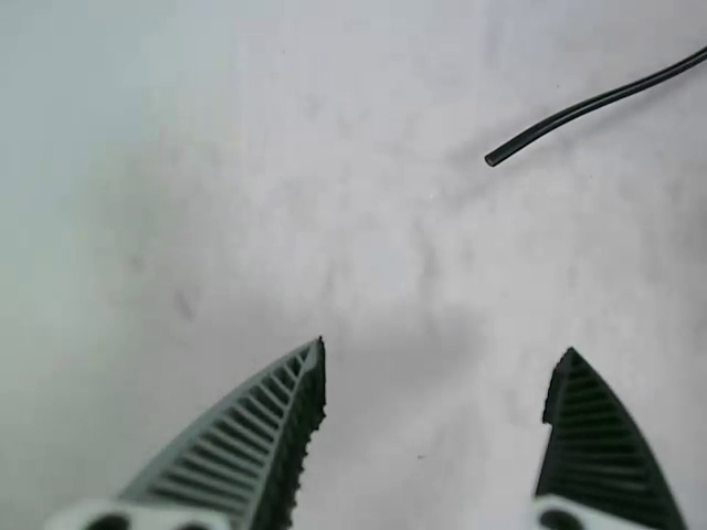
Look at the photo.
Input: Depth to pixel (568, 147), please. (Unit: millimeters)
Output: around 143 mm
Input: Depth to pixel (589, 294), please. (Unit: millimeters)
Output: around 136 mm
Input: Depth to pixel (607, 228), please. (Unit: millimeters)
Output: around 138 mm
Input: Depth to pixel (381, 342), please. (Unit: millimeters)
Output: around 144 mm
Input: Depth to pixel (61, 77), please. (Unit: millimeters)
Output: around 178 mm
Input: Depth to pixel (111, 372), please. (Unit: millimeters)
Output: around 158 mm
